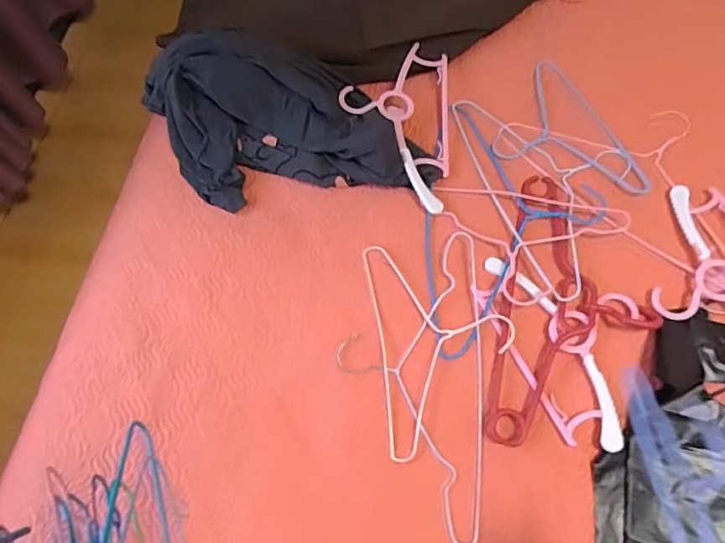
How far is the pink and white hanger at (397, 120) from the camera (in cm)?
81.3
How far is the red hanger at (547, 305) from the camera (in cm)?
70.0
